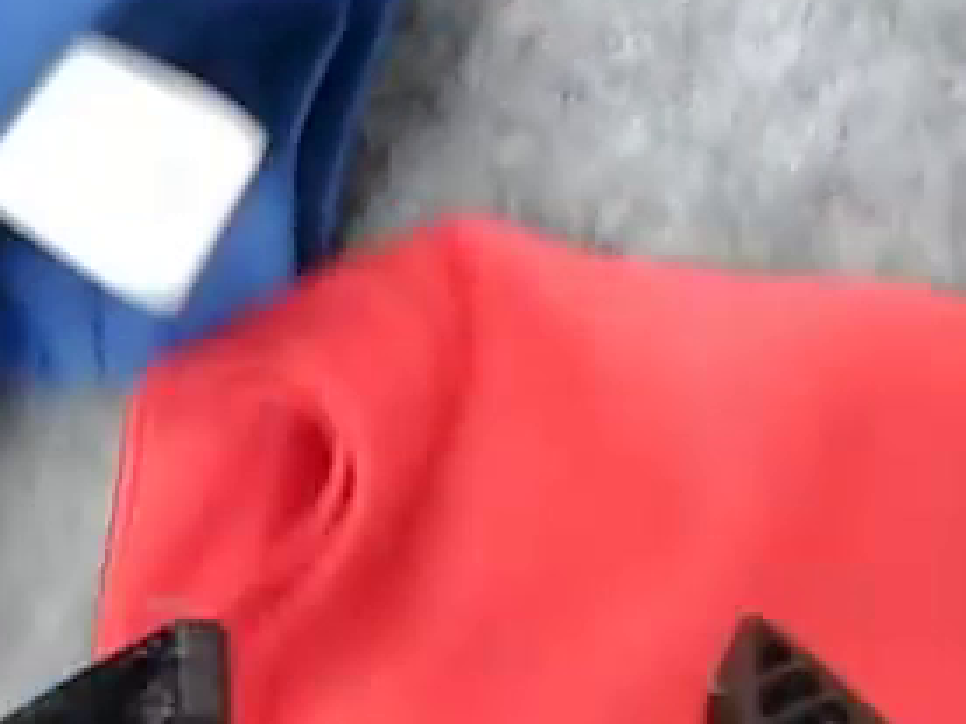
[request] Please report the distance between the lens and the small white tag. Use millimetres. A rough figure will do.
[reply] 105
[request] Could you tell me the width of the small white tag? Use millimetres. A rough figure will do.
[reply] 15
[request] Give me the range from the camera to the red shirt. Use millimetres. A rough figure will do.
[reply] 149
